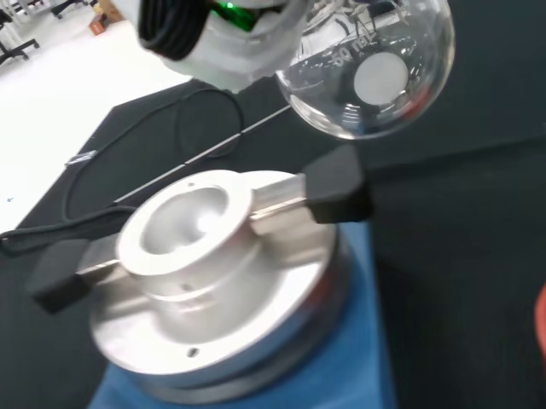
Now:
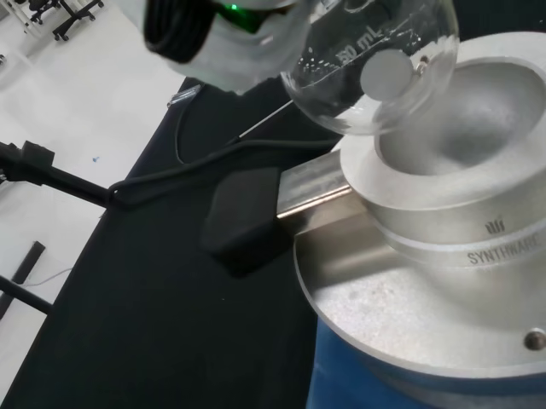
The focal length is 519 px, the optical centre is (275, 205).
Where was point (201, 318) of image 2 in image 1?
[53, 352]
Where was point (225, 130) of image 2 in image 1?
[107, 194]
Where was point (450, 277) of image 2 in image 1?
[171, 316]
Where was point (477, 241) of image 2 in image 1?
[179, 295]
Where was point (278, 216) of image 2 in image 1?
[77, 272]
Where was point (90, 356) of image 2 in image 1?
out of view
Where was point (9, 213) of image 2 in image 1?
out of view
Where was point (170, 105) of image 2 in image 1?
[67, 165]
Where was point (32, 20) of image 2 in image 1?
out of view
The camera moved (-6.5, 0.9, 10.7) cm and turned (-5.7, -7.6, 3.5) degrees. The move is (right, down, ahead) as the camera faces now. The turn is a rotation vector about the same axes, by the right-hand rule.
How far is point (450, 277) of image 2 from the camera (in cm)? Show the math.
Match in image 1: (171, 316)
Lens distortion: small
Without the rotation = (171, 316) rotated by (5.7, 7.6, -3.5) degrees = (247, 265)
Parallax in x = 247 - 450 = -203 px
Pixels from centre = 247 - 275 = -28 px
Depth = (focal length × move right - pixels from centre × move ahead) / parallax = (519 × (-6.5) - (-28) × 10.7) / (-203) = (-3373.5 - (-299.6)) / (-203) = -3073.9 / (-203) = 15.1 cm
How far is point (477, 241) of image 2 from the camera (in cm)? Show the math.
Match in image 1: (179, 295)
Lens distortion: small
Without the rotation = (179, 295) rotated by (5.7, 7.6, -3.5) degrees = (254, 245)
Parallax in x = 254 - 477 = -223 px
Pixels from centre = 254 - 275 = -21 px
Depth = (focal length × move right - pixels from centre × move ahead) / parallax = (519 × (-6.5) - (-21) × 10.7) / (-223) = (-3373.5 - (-224.7)) / (-223) = -3148.8 / (-223) = 14.1 cm
